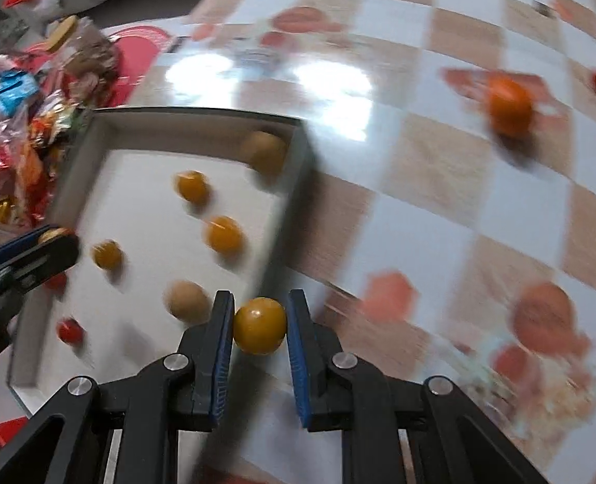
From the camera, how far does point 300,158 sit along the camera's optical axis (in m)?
0.175

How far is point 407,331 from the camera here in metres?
0.167

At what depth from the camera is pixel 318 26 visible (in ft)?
0.752

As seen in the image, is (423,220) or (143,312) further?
(143,312)

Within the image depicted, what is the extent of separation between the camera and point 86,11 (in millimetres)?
1443

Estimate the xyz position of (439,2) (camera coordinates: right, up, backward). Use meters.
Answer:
(0.136, 0.207, -0.205)

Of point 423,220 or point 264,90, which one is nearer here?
point 423,220

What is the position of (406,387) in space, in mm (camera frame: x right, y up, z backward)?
(30, -39, -77)

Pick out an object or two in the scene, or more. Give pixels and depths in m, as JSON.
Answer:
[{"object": "tangerine", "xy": [510, 106], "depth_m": 0.148}, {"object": "checked tablecloth", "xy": [447, 178], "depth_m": 0.178}]

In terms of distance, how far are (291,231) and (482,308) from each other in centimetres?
12.4

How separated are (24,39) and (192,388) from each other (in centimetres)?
430.4

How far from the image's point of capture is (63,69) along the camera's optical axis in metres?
0.500

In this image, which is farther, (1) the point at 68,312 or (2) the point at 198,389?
(1) the point at 68,312

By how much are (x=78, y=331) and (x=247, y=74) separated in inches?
9.98

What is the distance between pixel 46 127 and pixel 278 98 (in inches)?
22.99

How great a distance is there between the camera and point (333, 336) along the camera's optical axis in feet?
0.322

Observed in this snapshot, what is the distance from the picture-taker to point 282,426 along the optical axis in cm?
17.1

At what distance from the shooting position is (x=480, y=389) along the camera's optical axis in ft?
0.483
